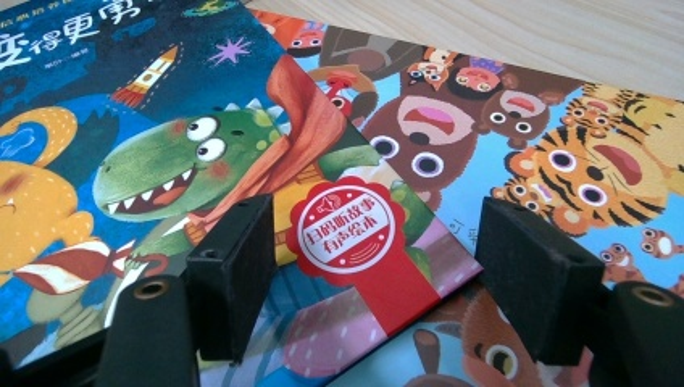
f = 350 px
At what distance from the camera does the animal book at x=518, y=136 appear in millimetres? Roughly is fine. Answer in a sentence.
The animal book at x=518, y=136 sits about 128 millimeters away.

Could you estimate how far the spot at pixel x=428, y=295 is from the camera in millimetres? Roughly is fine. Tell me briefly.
Depth: 98 millimeters.

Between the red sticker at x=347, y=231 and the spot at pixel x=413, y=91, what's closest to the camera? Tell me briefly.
Closer: the red sticker at x=347, y=231

